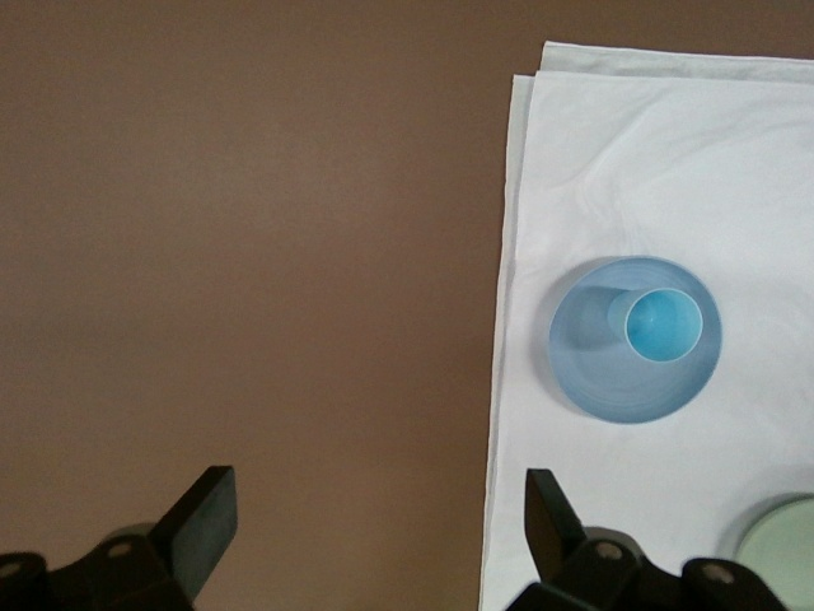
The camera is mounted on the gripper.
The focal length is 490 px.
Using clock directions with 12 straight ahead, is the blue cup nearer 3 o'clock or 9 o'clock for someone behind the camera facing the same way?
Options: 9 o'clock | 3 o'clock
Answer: 3 o'clock
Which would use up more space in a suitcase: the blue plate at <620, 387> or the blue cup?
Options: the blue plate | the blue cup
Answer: the blue plate
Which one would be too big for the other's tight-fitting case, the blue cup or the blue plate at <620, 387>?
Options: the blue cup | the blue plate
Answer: the blue plate
